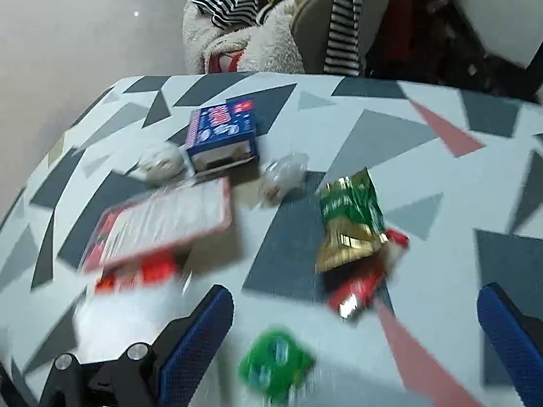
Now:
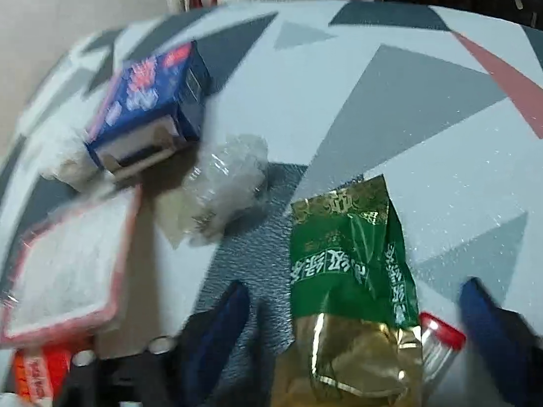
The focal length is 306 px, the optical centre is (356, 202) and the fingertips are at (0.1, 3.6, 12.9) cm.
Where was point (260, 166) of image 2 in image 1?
[303, 169]
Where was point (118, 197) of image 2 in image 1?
[209, 183]
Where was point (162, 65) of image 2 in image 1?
[233, 110]
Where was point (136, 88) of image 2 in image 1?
[219, 122]
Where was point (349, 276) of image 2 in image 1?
[352, 208]
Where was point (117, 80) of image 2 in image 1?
[198, 116]
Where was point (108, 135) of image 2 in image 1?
[204, 146]
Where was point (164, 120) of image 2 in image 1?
[243, 143]
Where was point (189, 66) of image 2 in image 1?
[253, 113]
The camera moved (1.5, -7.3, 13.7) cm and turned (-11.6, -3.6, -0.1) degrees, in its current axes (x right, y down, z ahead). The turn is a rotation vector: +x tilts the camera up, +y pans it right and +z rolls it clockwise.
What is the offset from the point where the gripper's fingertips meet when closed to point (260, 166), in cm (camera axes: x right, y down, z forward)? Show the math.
Match in image 1: (303, 169)
Lens distortion: small
With the camera's turn undone = (303, 169) rotated by (11.6, 3.6, 0.1) degrees = (321, 105)
Shift in x = 321 - 260 = 61 px
Pixels from centre = 321 - 356 = -35 px
Depth = (focal length * move right - pixels from centre * move ahead) / shift = (306 * 1.5 - (-35) * 13.7) / 61 = (459 - (-479.5)) / 61 = 938.5 / 61 = 15.4 cm
Right of the camera ≈ -5.0 cm
Down from the camera ≈ -1.9 cm
Offset = (right, down, depth) - fingertips = (-5.0, -1.9, 15.4) - (0.1, 3.6, 12.9) = (-5.1, -5.5, 2.5) cm
Between the fingers? no
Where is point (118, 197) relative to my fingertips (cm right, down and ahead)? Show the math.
Match in image 1: (209, 183)
Lens distortion: too large to triangulate
Depth by eye ≈ 14.4 cm
Right of the camera ≈ -14.5 cm
Down from the camera ≈ -0.4 cm
Offset = (right, down, depth) - fingertips = (-14.5, -0.4, 14.4) - (0.1, 3.6, 12.9) = (-14.6, -4.0, 1.5) cm
Between the fingers? no
